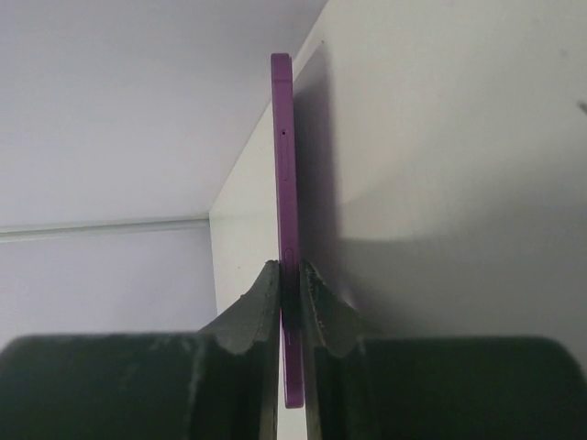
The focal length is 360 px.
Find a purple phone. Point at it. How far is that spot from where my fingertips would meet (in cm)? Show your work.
Where the fingertips would meet: pixel (291, 266), depth ≈ 14.9 cm
Purple phone: pixel (282, 78), depth ≈ 14.5 cm
Ahead = object depth − fingertip depth = 14.5 − 14.9 = -0.4 cm
Right of the fingertips ≈ -0.4 cm
Down from the fingertips ≈ -7.7 cm
Distance = √(ahead² + right² + down²) = √((-0.4)² + (-0.4)² + (-7.7)²) = 7.7 cm
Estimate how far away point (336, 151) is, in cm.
14.5
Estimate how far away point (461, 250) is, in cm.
8.4
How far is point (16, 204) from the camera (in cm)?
47.1
